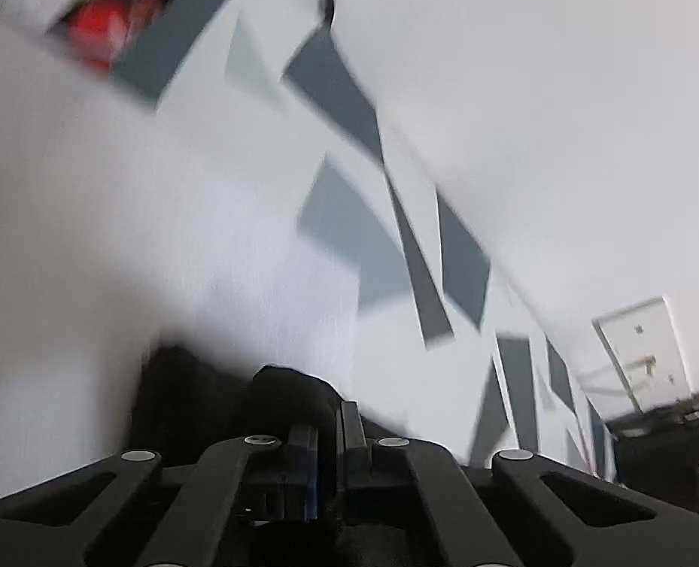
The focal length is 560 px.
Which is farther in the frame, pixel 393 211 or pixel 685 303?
pixel 685 303

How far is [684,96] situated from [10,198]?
482mm

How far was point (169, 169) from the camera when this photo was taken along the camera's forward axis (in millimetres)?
236

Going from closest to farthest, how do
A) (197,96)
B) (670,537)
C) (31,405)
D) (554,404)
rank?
(670,537), (31,405), (197,96), (554,404)

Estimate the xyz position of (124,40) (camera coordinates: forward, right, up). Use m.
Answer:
(0.238, -0.107, 0.117)

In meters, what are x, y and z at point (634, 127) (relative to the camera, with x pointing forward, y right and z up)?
(0.431, 0.249, 0.135)

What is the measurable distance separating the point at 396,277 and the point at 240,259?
136 millimetres

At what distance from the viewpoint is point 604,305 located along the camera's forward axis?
0.61 meters

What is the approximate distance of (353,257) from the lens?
0.33 meters

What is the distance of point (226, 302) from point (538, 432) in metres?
0.40

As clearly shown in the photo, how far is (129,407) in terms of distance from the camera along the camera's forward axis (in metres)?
0.18

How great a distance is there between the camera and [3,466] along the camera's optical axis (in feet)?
0.43

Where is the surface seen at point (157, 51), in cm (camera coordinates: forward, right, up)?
(25.1, -9.4, 11.5)

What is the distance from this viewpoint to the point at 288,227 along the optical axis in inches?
11.45

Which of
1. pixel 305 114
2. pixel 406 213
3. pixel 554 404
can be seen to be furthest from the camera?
pixel 554 404

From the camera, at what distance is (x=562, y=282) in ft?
1.93

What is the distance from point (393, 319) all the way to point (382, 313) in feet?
0.04

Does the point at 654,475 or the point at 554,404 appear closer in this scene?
the point at 554,404

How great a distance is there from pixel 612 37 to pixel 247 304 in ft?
1.12

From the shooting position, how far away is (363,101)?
41.4 cm

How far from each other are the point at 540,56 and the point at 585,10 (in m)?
0.05

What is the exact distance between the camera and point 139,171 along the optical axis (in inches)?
8.65

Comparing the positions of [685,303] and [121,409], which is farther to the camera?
[685,303]
